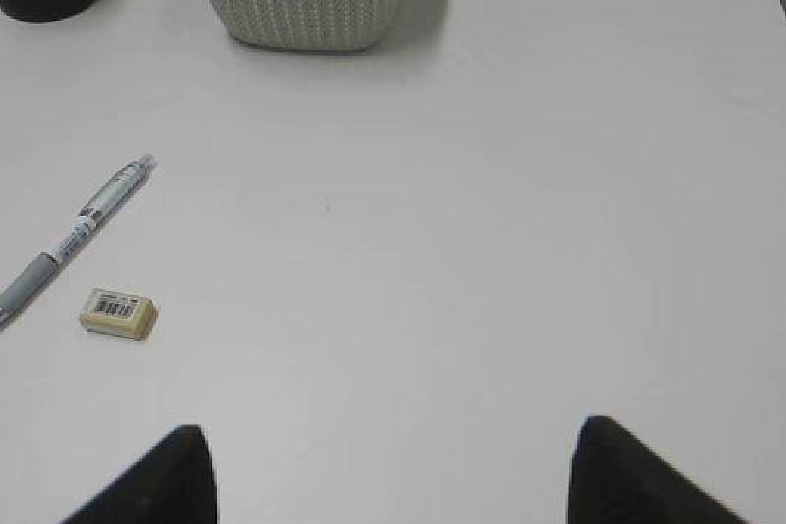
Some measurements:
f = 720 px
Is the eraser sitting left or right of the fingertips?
I'm going with left.
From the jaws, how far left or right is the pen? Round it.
Something like 18 centimeters left.
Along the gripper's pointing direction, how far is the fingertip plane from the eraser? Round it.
26 centimeters more.
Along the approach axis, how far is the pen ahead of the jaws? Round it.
I'd say 30 centimeters.
